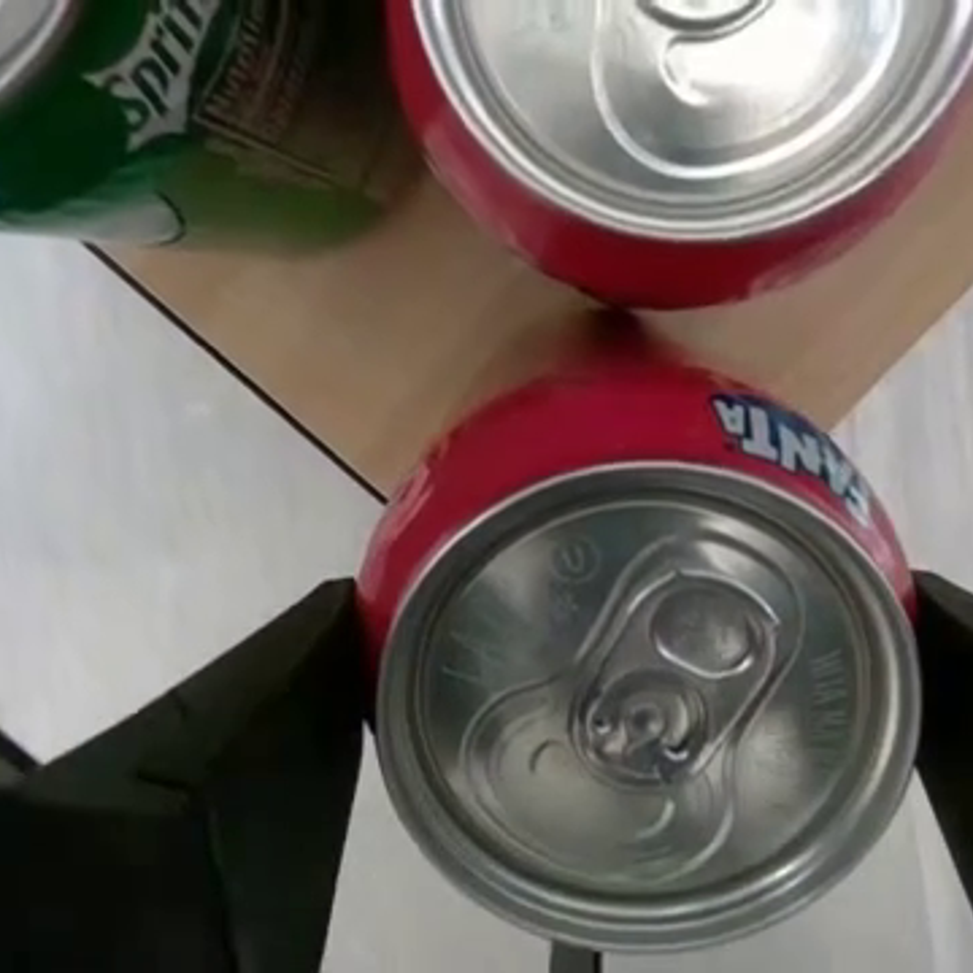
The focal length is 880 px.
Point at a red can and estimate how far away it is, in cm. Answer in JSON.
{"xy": [677, 139], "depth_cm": 8.6}
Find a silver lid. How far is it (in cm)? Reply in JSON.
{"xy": [652, 690], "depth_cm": 8.8}
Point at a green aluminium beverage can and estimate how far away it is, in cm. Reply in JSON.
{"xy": [95, 120], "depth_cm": 9.2}
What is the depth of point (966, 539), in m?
0.258
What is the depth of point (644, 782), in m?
0.091
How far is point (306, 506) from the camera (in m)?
0.266
